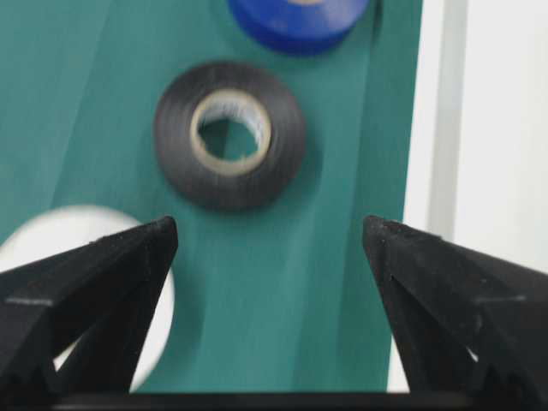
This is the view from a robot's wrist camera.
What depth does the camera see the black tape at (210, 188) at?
Approximately 249mm.
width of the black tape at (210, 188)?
Approximately 69mm.
